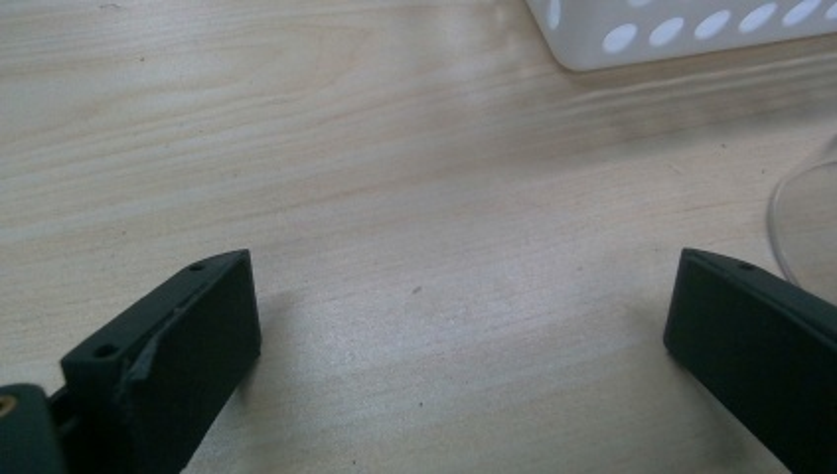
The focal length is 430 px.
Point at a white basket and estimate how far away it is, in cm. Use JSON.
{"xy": [603, 34], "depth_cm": 11.6}
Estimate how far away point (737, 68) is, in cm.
13.6
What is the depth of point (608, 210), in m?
0.113
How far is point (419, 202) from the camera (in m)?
0.114
